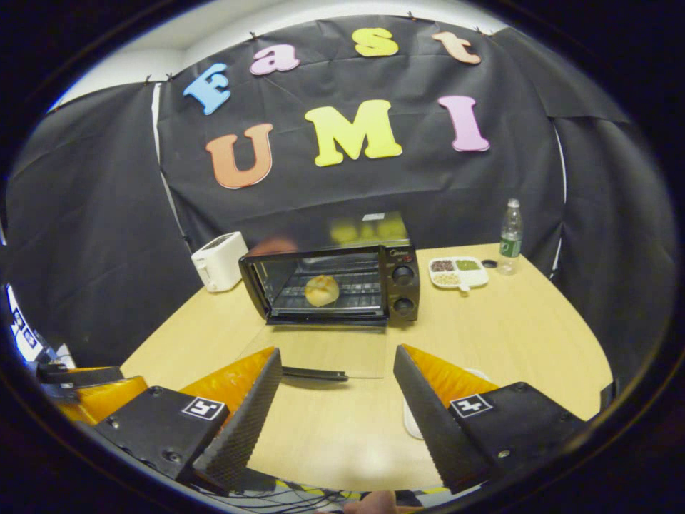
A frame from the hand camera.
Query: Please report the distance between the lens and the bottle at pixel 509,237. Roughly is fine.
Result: approx. 46 centimetres
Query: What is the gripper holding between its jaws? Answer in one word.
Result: Nothing
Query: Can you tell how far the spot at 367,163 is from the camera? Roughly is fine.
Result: approx. 82 centimetres
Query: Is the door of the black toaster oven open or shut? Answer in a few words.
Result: It is open.
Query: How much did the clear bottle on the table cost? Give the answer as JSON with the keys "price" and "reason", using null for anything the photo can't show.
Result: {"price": null, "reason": "The photo can't show what the bottle cost."}
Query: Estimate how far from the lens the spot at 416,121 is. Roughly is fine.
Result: approx. 73 centimetres
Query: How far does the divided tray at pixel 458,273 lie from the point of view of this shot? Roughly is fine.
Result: approx. 52 centimetres
